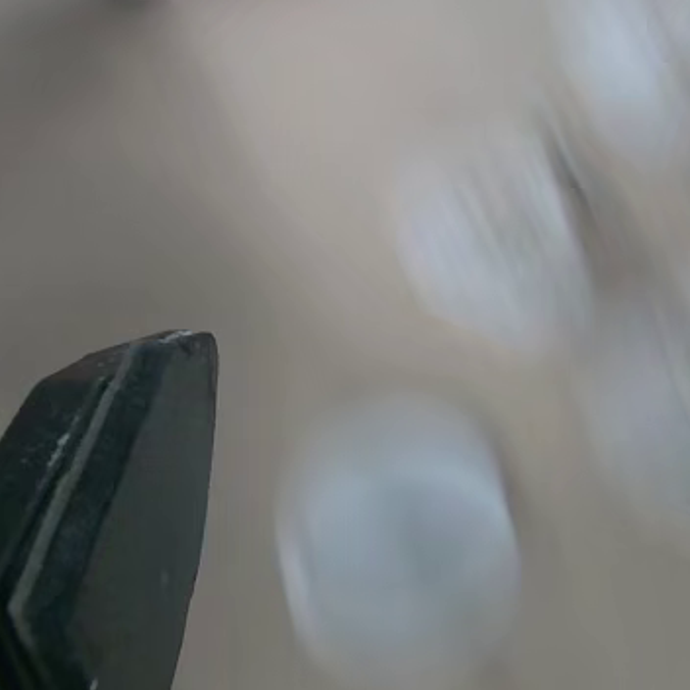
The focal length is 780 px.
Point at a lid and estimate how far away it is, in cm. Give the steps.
Pixel: (396, 547)
Opposite edges: (282, 571), (513, 528)
Apparent size = sqrt((513 - 282)**2 + (571 - 528)**2) = 235 px
Physical size ~ 6.8 cm
Distance = focal length * physical size / apparent size = 780 * 6.8 / 235 = 22.6 cm
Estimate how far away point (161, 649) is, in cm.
7.1
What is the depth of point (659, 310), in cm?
25.0
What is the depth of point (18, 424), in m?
0.069
